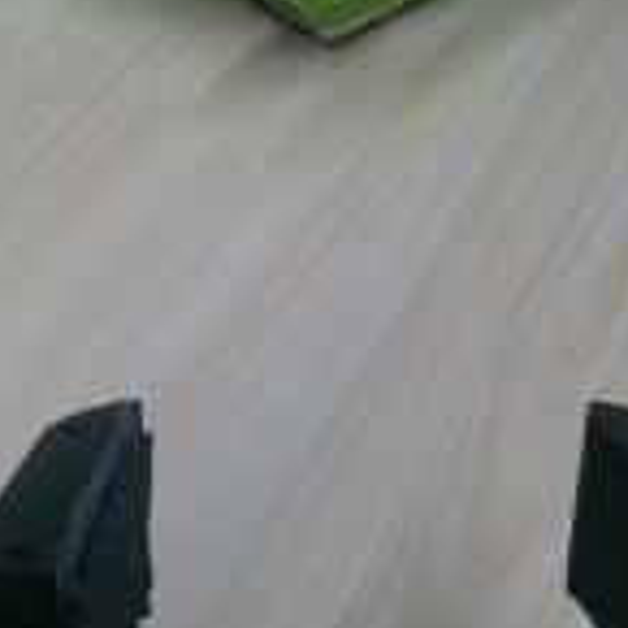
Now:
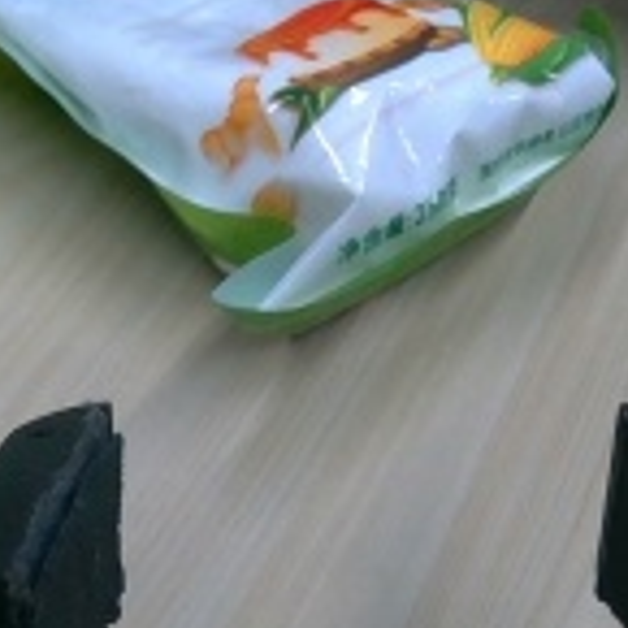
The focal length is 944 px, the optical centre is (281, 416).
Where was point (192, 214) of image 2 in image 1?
out of view
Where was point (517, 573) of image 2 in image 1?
[516, 246]
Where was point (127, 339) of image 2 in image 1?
[171, 75]
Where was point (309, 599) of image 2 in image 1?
[330, 260]
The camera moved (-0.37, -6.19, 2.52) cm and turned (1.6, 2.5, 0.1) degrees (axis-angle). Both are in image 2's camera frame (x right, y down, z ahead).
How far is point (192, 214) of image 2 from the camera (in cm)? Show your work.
In image 1: out of view, so can't triangulate
Depth by eye: about 19.2 cm
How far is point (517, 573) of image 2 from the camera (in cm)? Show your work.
In image 1: (516, 246)
Lens distortion: small
Without the rotation = (516, 246) rotated by (-1.6, -2.5, -0.1) degrees = (471, 274)
Disparity in y = 274 - 573 = -299 px
Pixels from centre = 274 - 416 = -142 px
Depth = (focal length * move down - pixels from centre * move ahead) / disparity = (944 * (-6.19) - (-142) * 2.52) / (-299) = (-5843.36 - (-357.84)) / (-299) = -5485.52 / (-299) = 18.3 cm
